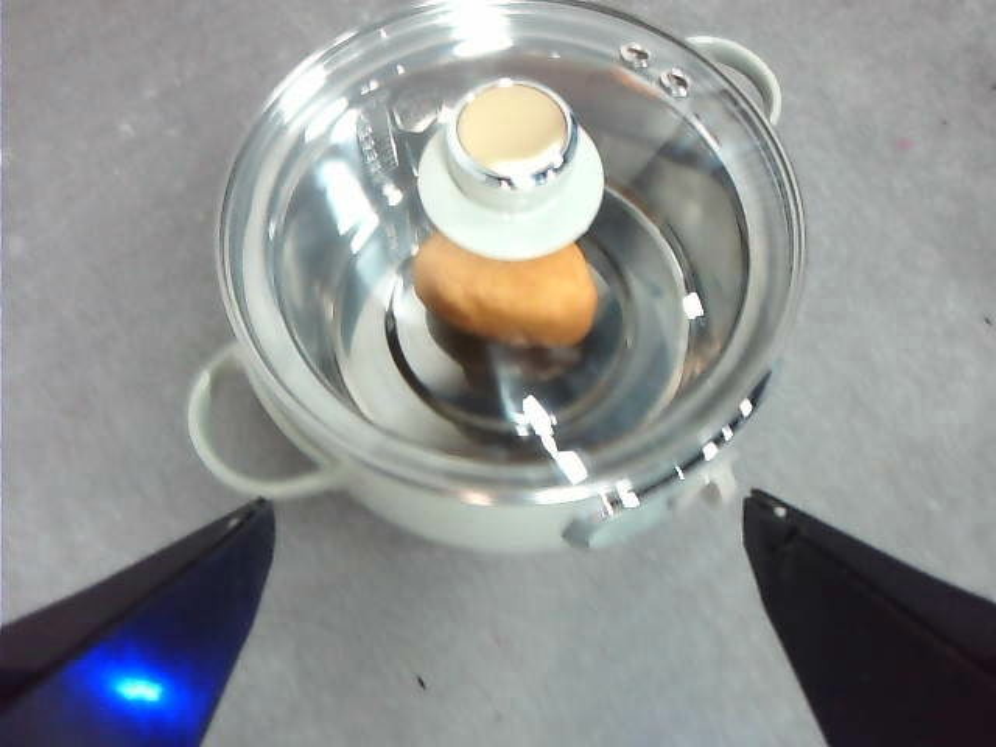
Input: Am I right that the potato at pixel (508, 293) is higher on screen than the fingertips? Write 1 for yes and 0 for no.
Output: 1
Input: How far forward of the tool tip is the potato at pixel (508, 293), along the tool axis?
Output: About 0.190m
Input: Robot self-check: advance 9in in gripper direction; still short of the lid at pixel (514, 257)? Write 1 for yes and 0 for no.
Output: 0
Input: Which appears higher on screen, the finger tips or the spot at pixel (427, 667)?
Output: The finger tips
